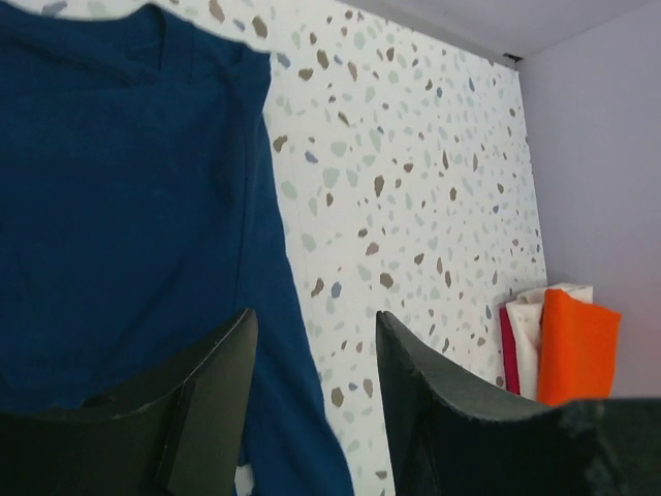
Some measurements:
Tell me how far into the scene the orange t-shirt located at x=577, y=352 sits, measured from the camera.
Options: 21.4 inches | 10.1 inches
21.4 inches
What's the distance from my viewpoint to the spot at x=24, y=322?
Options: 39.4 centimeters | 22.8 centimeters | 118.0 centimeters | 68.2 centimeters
22.8 centimeters
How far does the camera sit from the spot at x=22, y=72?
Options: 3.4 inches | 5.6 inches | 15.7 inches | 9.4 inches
9.4 inches
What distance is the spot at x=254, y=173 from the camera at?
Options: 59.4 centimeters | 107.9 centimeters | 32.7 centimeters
32.7 centimeters
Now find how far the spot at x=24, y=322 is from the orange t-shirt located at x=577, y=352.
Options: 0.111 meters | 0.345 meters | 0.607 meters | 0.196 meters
0.607 meters
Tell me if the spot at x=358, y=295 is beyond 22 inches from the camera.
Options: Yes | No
No
